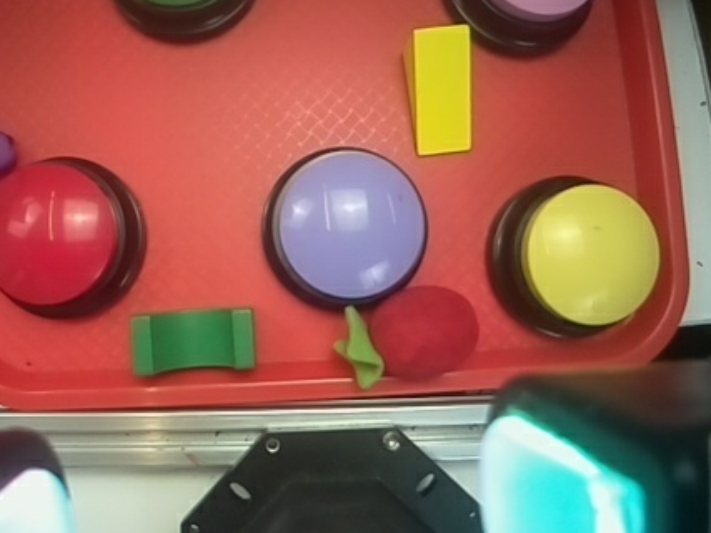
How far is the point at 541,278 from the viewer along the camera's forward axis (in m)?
0.286

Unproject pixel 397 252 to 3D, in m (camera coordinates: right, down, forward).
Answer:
(0.021, -0.007, 0.279)

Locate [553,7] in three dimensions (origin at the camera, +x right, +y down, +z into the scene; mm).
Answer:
(104, -135, 294)

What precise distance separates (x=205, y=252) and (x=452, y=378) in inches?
5.81

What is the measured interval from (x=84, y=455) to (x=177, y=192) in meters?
0.152

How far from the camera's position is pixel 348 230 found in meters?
0.274

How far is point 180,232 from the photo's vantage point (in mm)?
293

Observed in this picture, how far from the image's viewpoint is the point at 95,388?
27.2 centimetres

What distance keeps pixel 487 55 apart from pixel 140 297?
239 millimetres

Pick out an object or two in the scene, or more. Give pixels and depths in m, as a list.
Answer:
- yellow button (588, 255): 0.285 m
- red tray (278, 94): 0.306 m
- yellow wedge (442, 87): 0.301 m

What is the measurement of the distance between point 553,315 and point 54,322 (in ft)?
0.871

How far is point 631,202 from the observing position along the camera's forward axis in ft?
0.954

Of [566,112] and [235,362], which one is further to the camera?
[566,112]

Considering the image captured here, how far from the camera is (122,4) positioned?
0.288 m

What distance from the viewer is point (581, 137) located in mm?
327

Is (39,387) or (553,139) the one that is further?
(553,139)

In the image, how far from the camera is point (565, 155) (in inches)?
12.80
